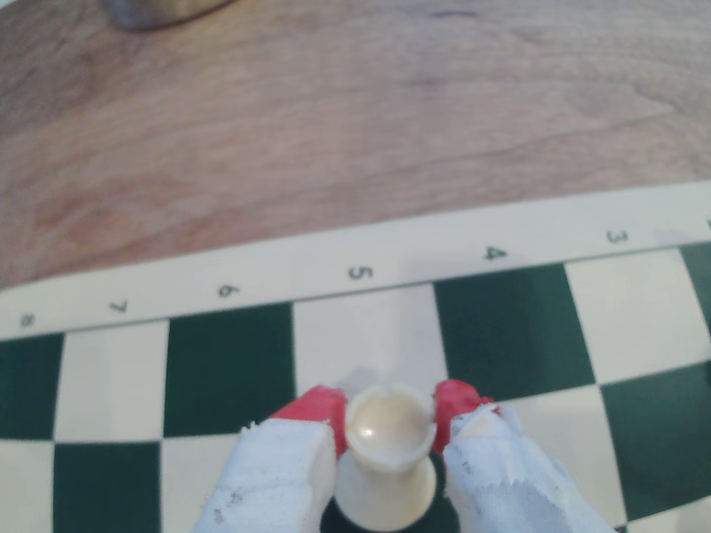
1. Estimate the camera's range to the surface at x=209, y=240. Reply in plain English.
In this image, the depth of the surface at x=209, y=240 is roughly 18.2 centimetres.
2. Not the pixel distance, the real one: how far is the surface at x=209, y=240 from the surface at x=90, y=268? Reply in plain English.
The distance separating the surface at x=209, y=240 and the surface at x=90, y=268 is roughly 4.3 centimetres.
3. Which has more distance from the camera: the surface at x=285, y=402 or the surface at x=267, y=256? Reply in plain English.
Between the surface at x=285, y=402 and the surface at x=267, y=256, the one that lies farther from the camera is the surface at x=267, y=256.
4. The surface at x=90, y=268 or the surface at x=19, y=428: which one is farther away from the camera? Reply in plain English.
Measured from the camera, the farther of the surface at x=90, y=268 and the surface at x=19, y=428 is the surface at x=90, y=268.
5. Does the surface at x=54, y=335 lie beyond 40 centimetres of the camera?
no
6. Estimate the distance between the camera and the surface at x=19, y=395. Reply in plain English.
The surface at x=19, y=395 sits 15.8 centimetres from the camera.
